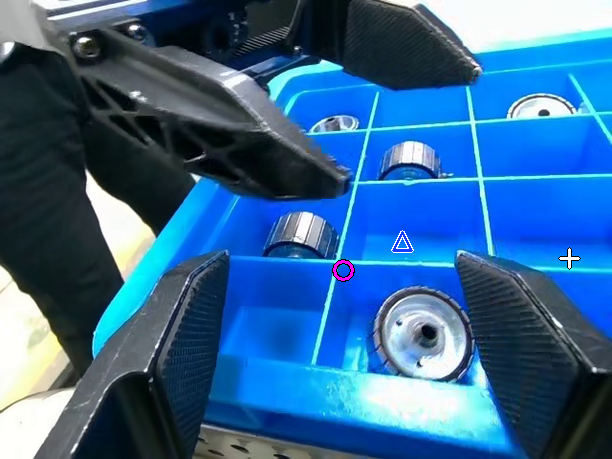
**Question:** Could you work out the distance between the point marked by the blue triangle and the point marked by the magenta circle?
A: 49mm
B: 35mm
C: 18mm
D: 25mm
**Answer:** A

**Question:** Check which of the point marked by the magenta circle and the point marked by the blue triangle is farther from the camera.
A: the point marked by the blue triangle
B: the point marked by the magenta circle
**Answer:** A

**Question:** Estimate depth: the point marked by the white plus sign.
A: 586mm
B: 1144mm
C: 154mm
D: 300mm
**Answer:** C

